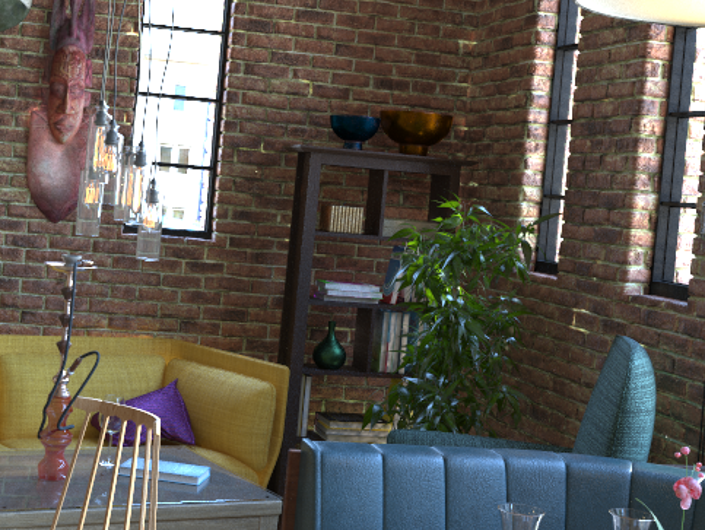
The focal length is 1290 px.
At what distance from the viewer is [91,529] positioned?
3.76 meters

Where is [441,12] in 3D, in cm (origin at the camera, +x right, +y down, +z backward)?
(41, -118, -600)

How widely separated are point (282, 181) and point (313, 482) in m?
2.72

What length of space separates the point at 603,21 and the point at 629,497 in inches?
74.5

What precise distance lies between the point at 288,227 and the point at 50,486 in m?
2.22

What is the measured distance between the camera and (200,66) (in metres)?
5.81

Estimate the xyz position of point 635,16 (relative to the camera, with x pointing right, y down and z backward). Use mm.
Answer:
(543, -480, -2515)

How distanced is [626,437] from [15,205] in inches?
115

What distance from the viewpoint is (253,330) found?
5.85 m

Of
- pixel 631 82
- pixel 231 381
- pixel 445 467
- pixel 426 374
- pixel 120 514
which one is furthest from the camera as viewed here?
pixel 231 381

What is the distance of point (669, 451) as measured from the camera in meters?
4.23

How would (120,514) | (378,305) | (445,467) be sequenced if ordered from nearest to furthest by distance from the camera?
(445,467) < (120,514) < (378,305)

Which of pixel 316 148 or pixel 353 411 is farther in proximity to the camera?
pixel 353 411

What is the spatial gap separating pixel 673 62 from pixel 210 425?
2.29 metres

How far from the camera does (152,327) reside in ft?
18.8

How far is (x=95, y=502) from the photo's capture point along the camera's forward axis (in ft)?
12.4

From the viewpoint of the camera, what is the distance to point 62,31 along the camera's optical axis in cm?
541

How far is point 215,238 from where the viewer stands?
19.0 feet

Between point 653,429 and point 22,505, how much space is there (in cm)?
189

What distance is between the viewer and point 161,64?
18.9 feet

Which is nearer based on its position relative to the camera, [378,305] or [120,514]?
[120,514]

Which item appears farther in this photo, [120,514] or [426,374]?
[426,374]

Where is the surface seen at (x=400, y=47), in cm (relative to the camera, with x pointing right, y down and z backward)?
(22, -101, -595)
